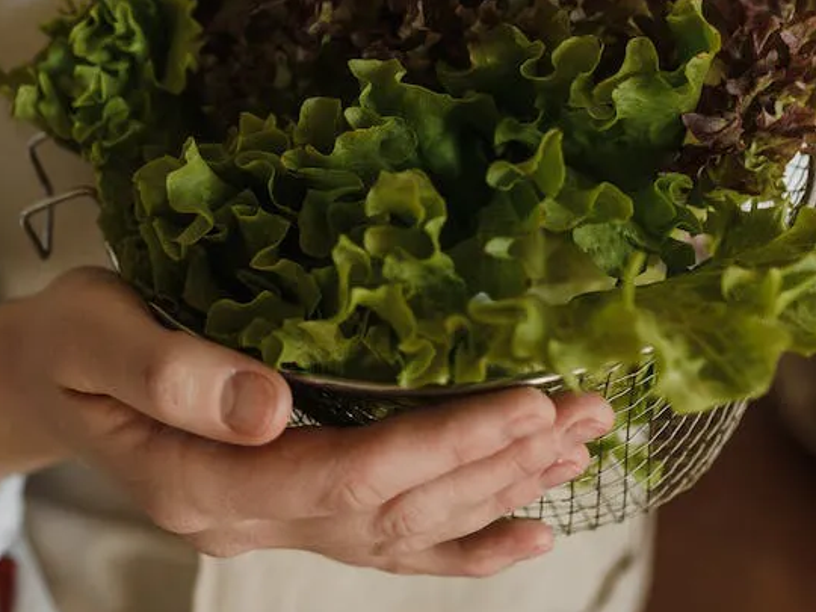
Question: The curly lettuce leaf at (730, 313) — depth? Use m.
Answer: Approx. 0.516 metres

